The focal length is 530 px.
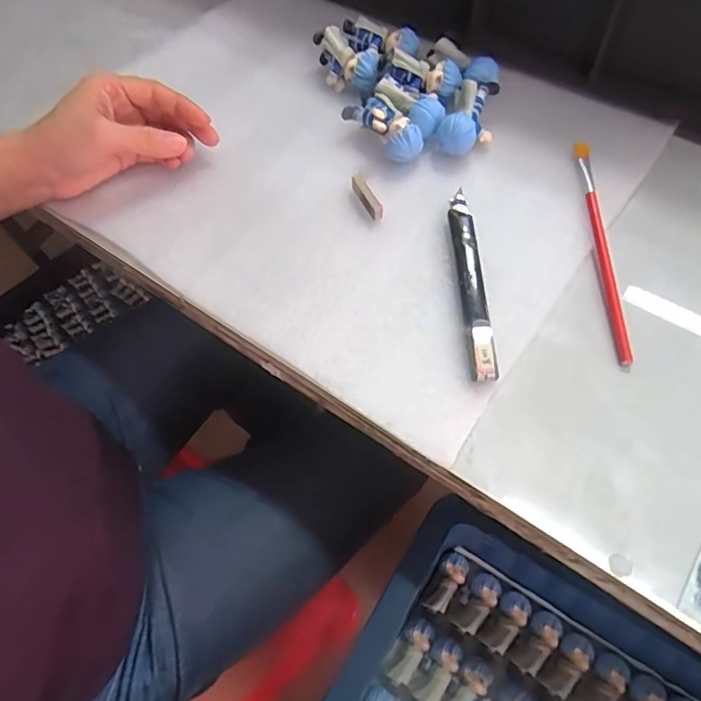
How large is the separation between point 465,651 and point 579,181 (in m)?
0.39

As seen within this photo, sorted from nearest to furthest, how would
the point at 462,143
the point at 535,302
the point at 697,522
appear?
the point at 697,522 < the point at 535,302 < the point at 462,143

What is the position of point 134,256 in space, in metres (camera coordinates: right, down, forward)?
(-0.146, -0.063, 0.357)

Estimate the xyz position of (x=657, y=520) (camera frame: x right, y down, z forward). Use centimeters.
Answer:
(15.0, 8.3, 25.9)

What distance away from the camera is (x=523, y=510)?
0.27 m

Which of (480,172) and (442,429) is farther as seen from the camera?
(480,172)

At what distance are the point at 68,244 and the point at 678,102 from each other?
1.31m

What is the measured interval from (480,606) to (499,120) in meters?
0.40

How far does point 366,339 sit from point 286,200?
0.14 metres

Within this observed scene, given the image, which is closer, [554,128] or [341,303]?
[341,303]

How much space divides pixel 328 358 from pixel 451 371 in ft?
0.23

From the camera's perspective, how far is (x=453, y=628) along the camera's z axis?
462mm

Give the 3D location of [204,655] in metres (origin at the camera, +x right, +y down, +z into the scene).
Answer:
(-0.114, 0.239, 0.414)

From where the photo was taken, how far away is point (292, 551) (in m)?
0.44

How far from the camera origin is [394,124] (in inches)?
14.41

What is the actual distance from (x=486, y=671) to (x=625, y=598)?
0.780 ft

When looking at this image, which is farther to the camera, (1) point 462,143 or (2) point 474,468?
(1) point 462,143

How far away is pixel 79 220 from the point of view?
37.8 centimetres

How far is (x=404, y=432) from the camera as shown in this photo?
0.28 m

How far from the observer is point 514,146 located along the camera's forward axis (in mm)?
383

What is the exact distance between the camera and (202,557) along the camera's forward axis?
43.3 cm

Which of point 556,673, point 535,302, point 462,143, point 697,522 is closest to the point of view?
point 697,522

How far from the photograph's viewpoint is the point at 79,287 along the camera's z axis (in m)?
1.26
